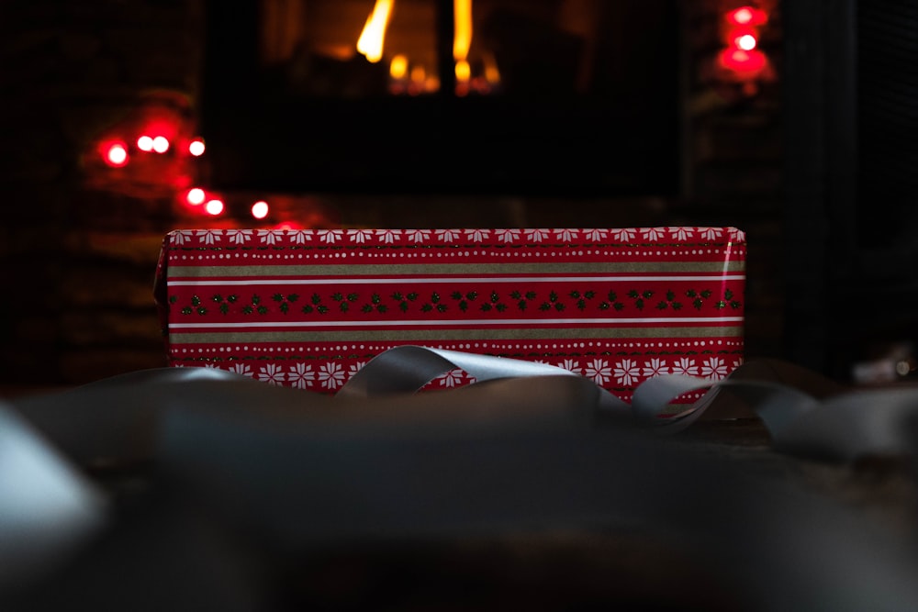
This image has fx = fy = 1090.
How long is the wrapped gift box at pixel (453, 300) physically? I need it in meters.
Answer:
0.340 m
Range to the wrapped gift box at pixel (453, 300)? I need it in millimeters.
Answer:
641 mm
